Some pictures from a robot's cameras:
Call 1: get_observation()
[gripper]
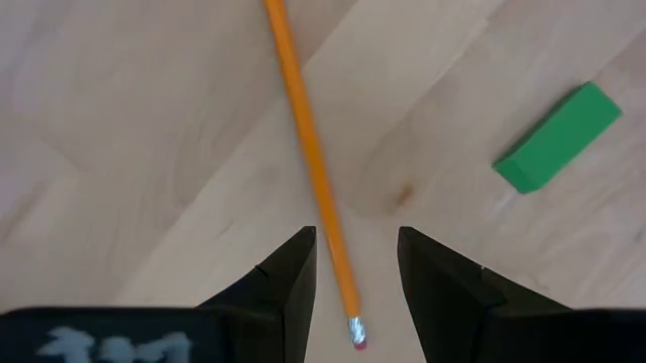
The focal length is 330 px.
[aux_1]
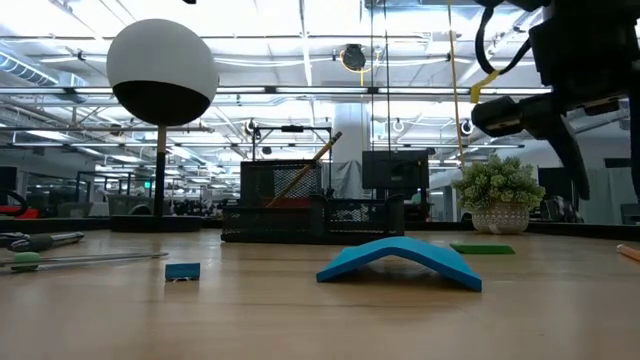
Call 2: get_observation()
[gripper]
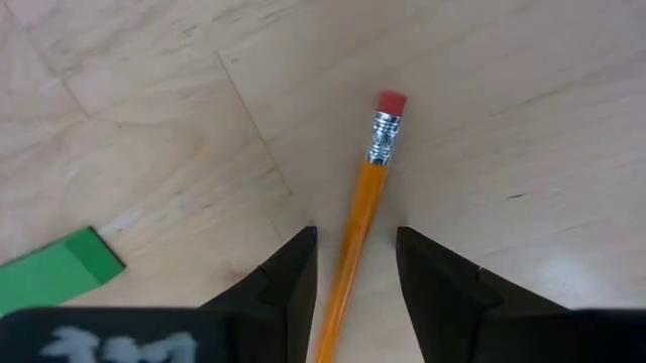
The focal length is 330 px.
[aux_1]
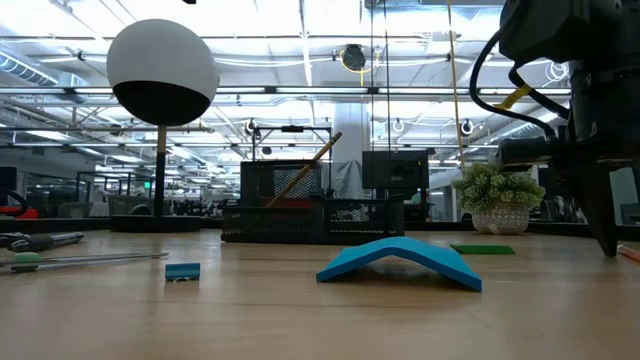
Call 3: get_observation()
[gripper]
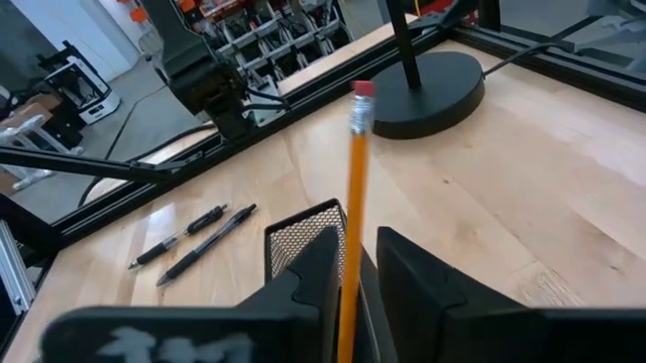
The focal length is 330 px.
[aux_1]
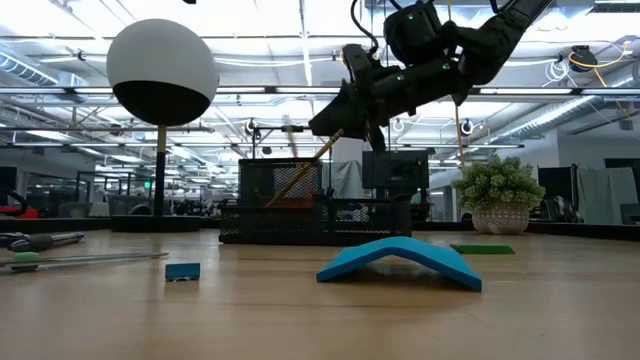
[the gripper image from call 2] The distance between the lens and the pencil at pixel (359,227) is 0.108 m.
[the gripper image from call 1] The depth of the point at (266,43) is 0.143 m.
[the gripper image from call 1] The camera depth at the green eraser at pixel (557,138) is 0.137 m.
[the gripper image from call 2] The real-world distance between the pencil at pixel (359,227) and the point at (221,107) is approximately 0.057 m.
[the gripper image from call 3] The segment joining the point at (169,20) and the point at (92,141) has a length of 4.283 m.
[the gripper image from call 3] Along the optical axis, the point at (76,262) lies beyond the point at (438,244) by 0.214 m.
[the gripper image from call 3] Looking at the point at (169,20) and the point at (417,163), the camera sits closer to the point at (417,163).
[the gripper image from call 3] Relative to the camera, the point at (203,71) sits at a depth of 0.436 m.
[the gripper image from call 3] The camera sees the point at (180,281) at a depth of 0.366 m.
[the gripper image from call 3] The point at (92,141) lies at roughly 3.849 m from the camera.
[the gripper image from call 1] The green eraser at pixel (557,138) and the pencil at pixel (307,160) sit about 0.108 m from each other.
